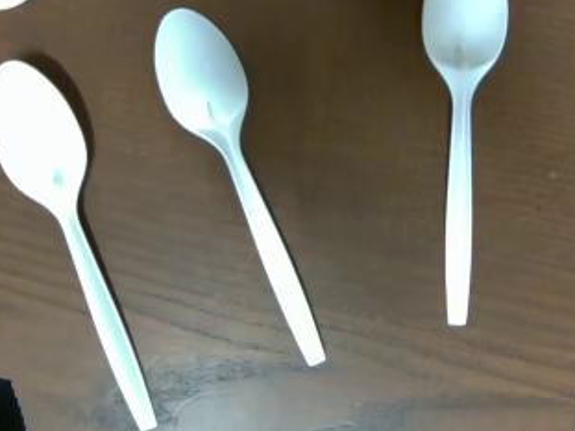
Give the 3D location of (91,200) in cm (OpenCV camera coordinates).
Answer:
(-8.7, -0.7, 26.7)

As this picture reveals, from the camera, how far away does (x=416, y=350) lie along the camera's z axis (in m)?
0.267

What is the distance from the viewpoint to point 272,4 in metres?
0.268

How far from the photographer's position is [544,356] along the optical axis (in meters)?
0.267

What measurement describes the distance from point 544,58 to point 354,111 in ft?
0.296

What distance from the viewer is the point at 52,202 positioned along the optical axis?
0.262 meters

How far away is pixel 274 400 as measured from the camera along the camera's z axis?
267 mm

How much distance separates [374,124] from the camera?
26.8 cm

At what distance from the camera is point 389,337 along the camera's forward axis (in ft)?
0.877

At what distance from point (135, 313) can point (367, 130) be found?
0.131 metres

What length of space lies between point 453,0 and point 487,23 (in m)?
0.017

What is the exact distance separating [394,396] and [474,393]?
35mm

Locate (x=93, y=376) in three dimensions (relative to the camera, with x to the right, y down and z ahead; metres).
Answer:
(-0.085, 0.071, 0.267)

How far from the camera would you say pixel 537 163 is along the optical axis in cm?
26.8

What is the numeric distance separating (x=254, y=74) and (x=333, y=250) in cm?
8.6

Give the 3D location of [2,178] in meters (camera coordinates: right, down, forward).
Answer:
(-0.127, -0.017, 0.267)

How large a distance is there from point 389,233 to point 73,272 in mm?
141

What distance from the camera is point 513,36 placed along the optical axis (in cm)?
26.8
